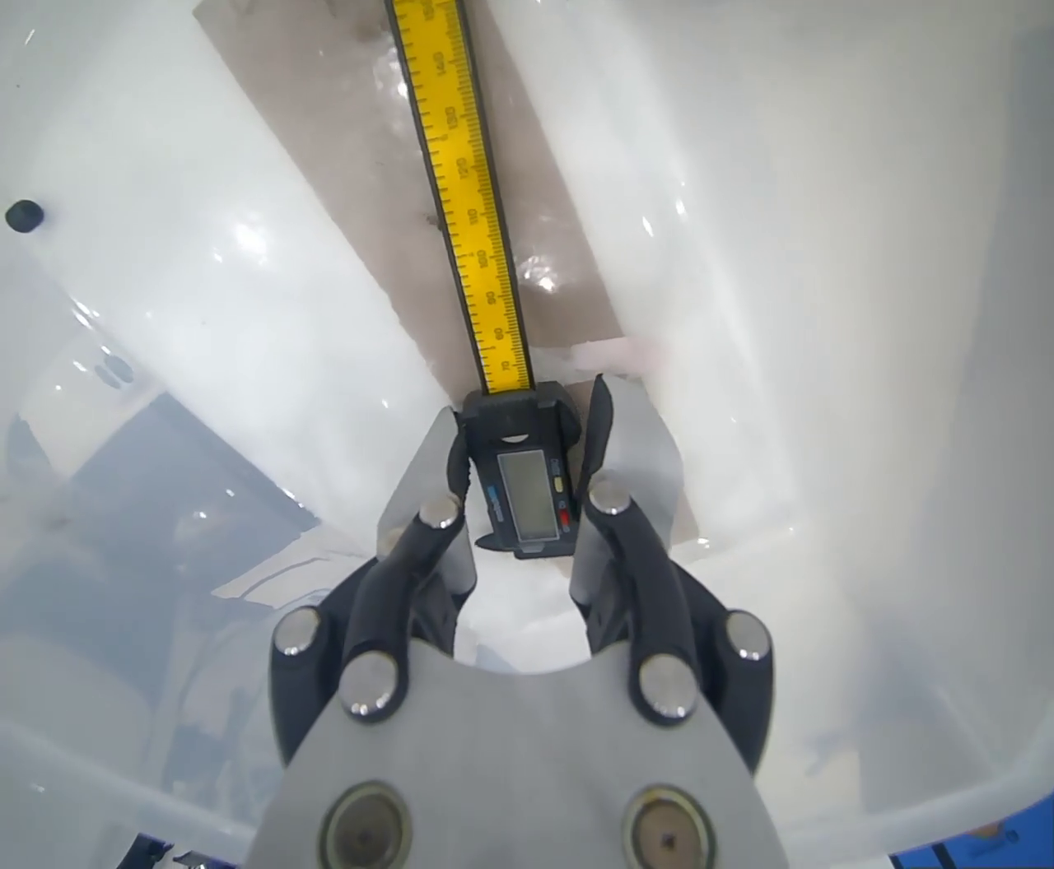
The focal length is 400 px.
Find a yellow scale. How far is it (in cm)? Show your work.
Pixel: (465, 189)
Edges: (435, 199), (496, 187)
Size in the image = √((496 − 435)² + (199 − 187)²) = 62 px
Real size ≈ 1.5 cm
Distance from the camera = focal length × real size / size in the image = 400 × 1.5 / 62 = 9.7 cm
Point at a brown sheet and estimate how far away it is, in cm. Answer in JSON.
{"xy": [331, 165], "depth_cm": 9.6}
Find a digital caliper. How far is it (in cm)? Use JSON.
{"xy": [528, 494], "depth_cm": 12.8}
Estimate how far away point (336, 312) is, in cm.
11.5
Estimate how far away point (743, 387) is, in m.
0.129
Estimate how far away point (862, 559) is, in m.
0.177
